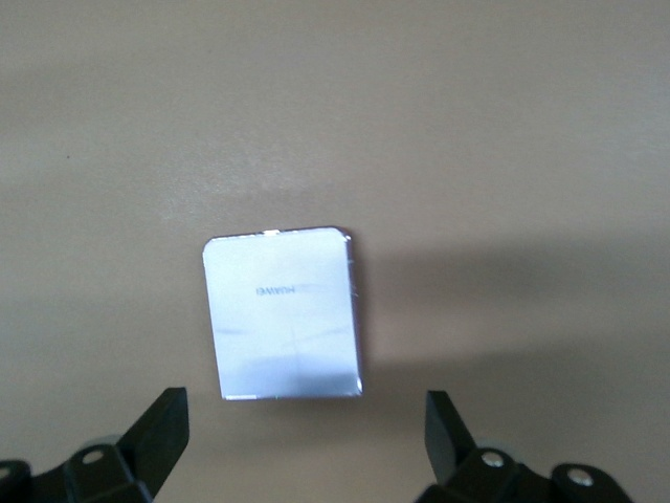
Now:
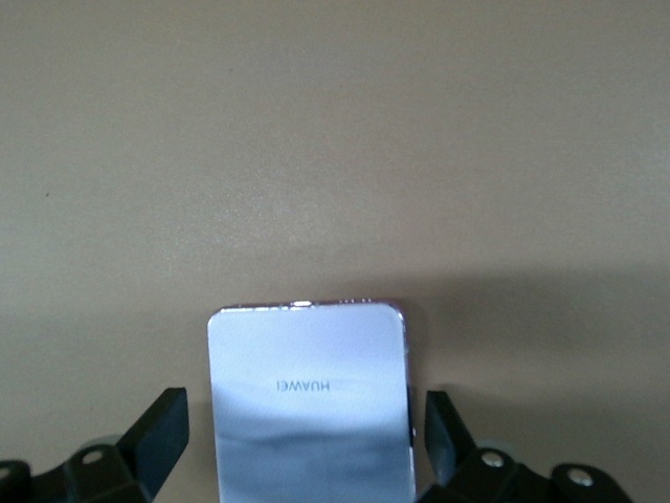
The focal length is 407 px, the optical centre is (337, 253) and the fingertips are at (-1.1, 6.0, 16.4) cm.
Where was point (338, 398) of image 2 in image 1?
[301, 298]
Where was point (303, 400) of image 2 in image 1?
[275, 301]
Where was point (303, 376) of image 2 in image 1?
[275, 283]
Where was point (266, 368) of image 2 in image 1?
[248, 279]
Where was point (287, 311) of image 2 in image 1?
[261, 237]
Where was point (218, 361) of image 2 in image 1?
[212, 276]
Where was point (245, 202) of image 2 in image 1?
[227, 158]
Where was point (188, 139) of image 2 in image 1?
[180, 109]
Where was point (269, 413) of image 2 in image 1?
[252, 312]
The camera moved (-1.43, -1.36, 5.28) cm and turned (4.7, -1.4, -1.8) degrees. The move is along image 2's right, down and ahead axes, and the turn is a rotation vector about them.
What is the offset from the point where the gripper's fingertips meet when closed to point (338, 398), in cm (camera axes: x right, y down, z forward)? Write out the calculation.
Same point in image 1: (301, 298)
Lens distortion: small
Without the rotation = (301, 298) rotated by (-4.7, 1.4, 1.8) degrees = (309, 331)
Disparity in y = 331 - 398 = -67 px
Pixels from centre = 331 - 253 = 78 px
Depth = (focal length * move down - pixels from centre * move ahead) / disparity = (407 * (-1.36) - 78 * 5.28) / (-67) = (-553.52 - 411.84) / (-67) = -965.36 / (-67) = 14.4 cm
Right of the camera = (x - centre x) * depth / focal length = (338 - 337) * 14.4 / 407 = 0.0 cm
Down from the camera = (y - centre y) * depth / focal length = (398 - 253) * 14.4 / 407 = 5.1 cm
From the fingertips = (right, down, depth) - fingertips = (0.0, 5.1, 14.4) - (-1.1, 6.0, 16.4) = (1.1, -0.9, -2.0) cm
Would closing now pinch that exact spot? maybe
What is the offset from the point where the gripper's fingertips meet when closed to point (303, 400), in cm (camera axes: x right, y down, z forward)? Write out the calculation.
Same point in image 1: (275, 301)
Lens distortion: small
Without the rotation = (275, 301) rotated by (-4.7, 1.4, 1.8) degrees = (282, 333)
Disparity in y = 333 - 400 = -67 px
Pixels from centre = 333 - 253 = 80 px
Depth = (focal length * move down - pixels from centre * move ahead) / disparity = (407 * (-1.36) - 80 * 5.28) / (-67) = (-553.52 - 422.4) / (-67) = -975.92 / (-67) = 14.6 cm
Right of the camera = (x - centre x) * depth / focal length = (303 - 337) * 14.6 / 407 = -1.2 cm
Down from the camera = (y - centre y) * depth / focal length = (400 - 253) * 14.6 / 407 = 5.3 cm
From the fingertips = (right, down, depth) - fingertips = (-1.2, 5.3, 14.6) - (-1.1, 6.0, 16.4) = (-0.1, -0.7, -1.8) cm
Would closing now pinch that exact spot? yes
